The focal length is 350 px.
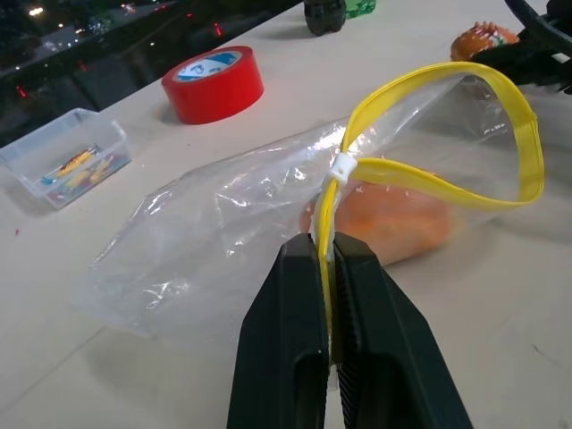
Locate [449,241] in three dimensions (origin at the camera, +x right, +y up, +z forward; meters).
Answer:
(0.081, -0.011, 0.176)

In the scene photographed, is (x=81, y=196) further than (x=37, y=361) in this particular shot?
Yes

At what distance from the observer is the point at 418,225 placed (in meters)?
0.17

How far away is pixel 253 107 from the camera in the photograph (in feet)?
1.25

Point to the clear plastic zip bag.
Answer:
[241, 215]

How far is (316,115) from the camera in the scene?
0.32 meters

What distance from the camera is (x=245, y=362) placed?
0.06m

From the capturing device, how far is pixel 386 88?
105 millimetres

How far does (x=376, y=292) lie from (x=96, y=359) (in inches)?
6.68

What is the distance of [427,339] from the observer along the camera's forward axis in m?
0.06

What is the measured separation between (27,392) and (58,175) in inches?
9.42

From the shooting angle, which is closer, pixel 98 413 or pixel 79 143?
pixel 98 413

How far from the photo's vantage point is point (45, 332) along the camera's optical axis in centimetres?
20.3

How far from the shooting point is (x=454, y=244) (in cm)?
17.4

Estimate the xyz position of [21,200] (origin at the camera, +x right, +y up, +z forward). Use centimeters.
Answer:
(-27.0, 2.1, 35.2)

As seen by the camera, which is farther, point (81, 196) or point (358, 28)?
point (358, 28)

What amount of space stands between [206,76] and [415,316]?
1.190 ft

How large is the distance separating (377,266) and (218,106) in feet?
1.11
